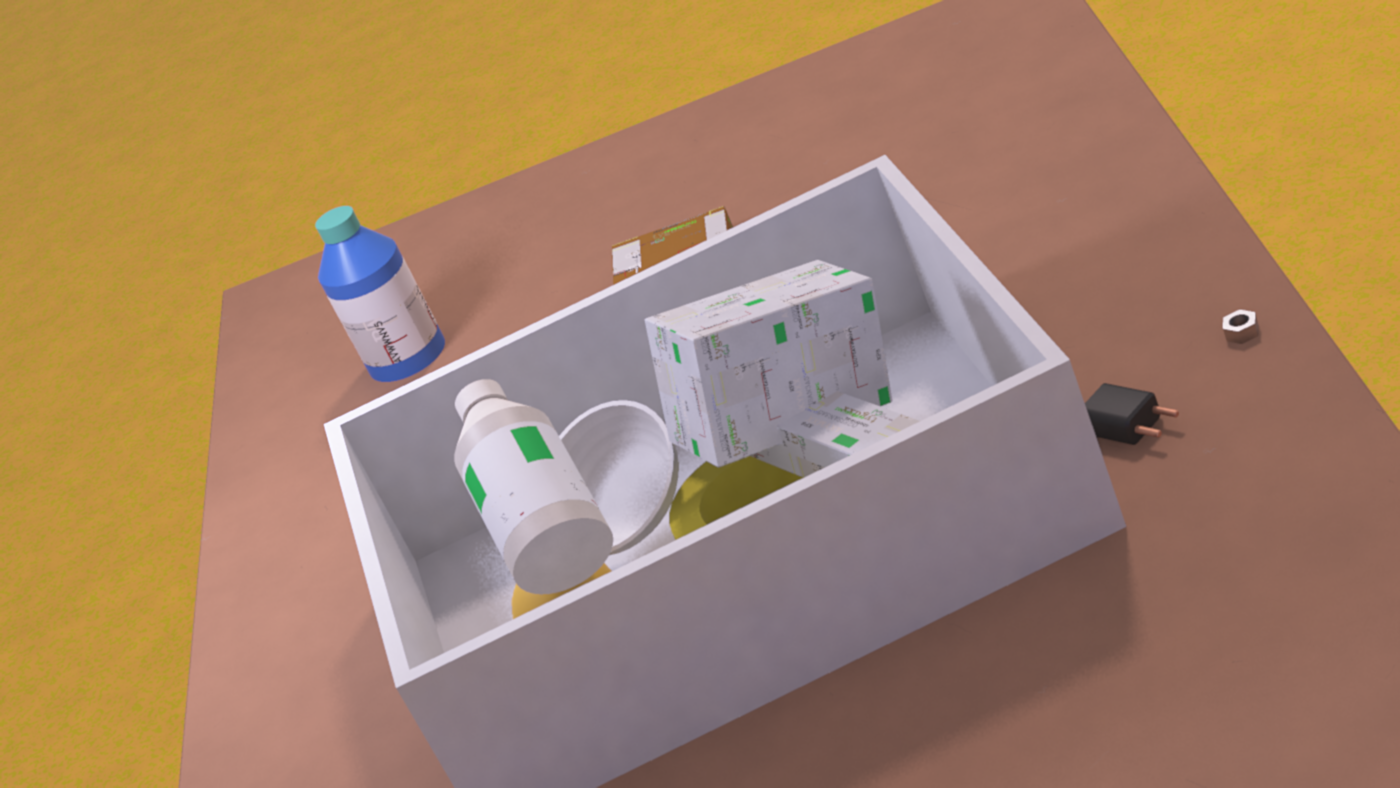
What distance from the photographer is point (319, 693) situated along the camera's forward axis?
4.836ft

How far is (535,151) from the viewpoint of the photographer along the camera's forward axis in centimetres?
374.7

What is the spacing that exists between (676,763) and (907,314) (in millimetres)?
400

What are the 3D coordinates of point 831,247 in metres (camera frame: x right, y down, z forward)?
(0.086, -0.095, 1.525)

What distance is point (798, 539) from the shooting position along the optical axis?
126.6 centimetres

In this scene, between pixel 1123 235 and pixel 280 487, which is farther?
pixel 280 487

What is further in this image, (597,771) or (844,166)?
(844,166)

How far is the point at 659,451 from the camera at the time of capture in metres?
1.442

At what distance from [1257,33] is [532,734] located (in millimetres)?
2228

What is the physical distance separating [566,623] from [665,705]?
0.084 metres

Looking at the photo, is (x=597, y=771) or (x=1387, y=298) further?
(x=1387, y=298)

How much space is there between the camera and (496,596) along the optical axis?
1484mm

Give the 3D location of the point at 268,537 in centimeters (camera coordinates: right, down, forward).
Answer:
(-30.3, 10.1, 164.7)

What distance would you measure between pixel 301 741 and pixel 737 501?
306 mm

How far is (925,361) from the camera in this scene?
1522 millimetres

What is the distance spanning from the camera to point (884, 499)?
126.9 centimetres

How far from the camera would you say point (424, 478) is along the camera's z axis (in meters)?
1.523
